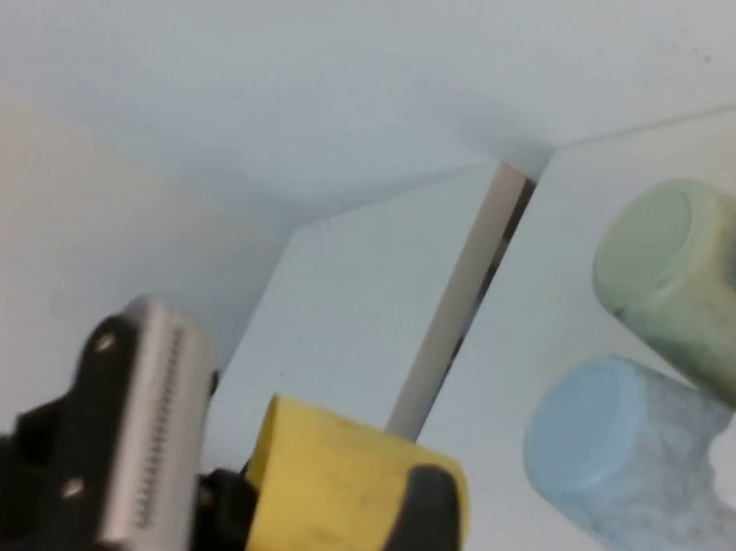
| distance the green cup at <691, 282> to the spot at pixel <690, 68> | 0.314m. |
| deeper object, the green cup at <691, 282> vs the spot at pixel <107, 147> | The spot at pixel <107, 147>. |
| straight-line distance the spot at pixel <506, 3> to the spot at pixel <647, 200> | 0.293m. |
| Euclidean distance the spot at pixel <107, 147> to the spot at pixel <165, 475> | 1.016m. |
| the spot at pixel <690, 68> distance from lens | 0.566m. |
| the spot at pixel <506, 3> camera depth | 0.588m. |
